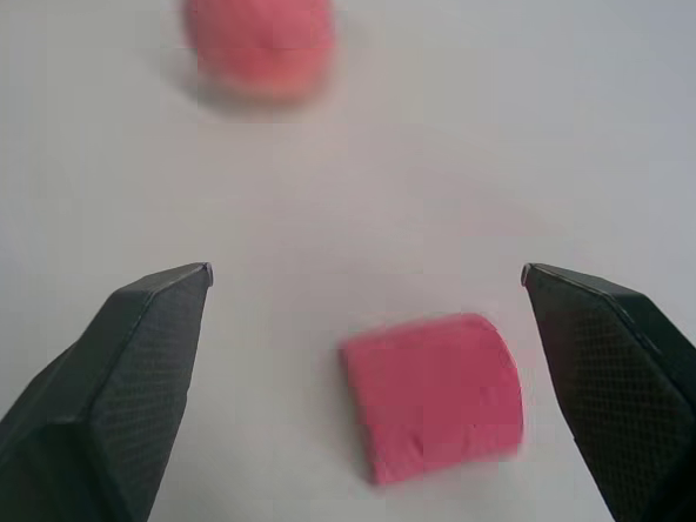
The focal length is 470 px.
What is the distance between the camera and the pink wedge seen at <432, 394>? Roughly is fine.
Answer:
~14 centimeters
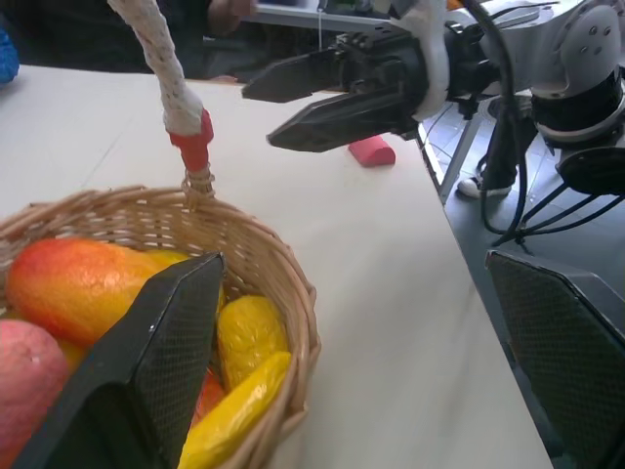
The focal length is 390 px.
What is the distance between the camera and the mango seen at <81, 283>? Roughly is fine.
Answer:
~21 centimeters
